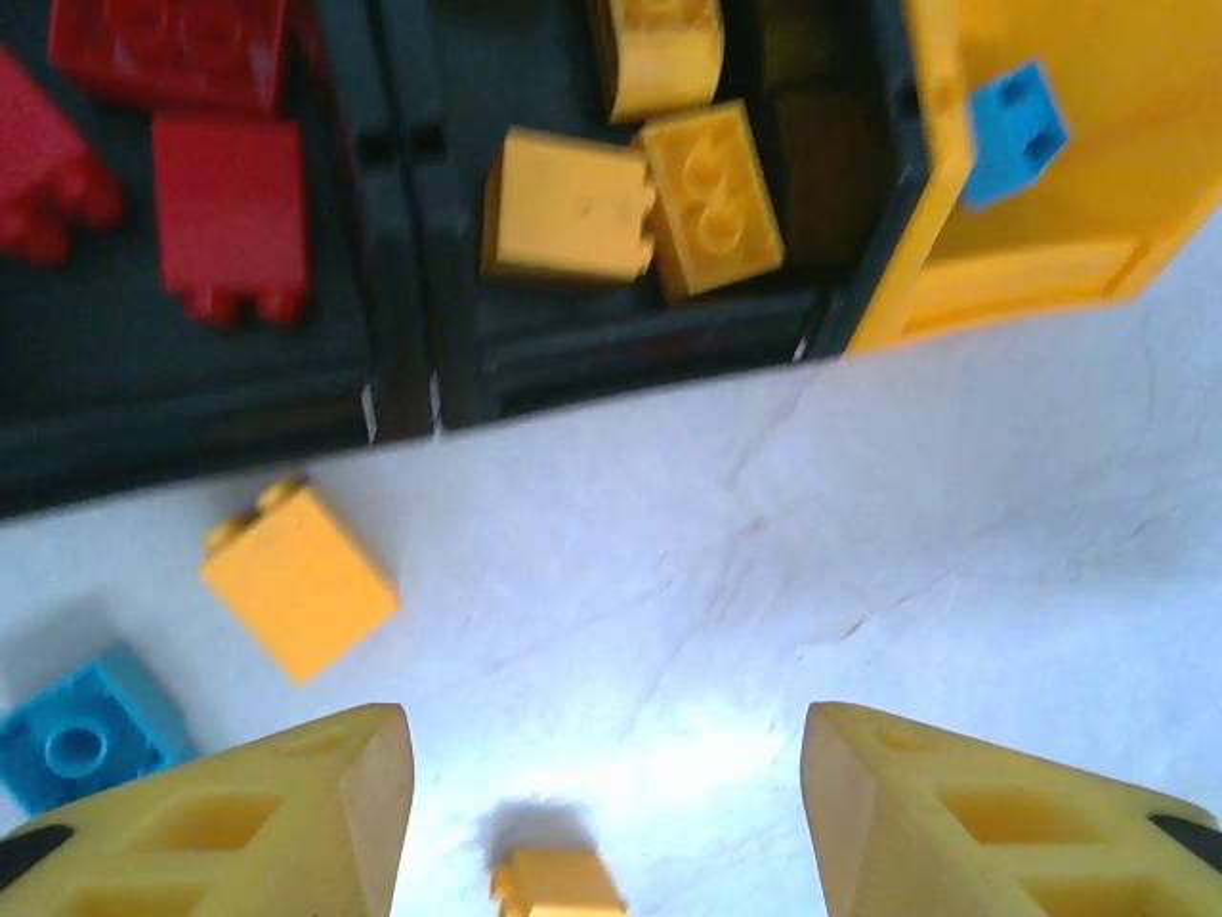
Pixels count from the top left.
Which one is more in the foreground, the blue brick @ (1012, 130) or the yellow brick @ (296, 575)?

yellow brick

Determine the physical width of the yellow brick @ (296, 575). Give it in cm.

3.3

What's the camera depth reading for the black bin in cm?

17.0

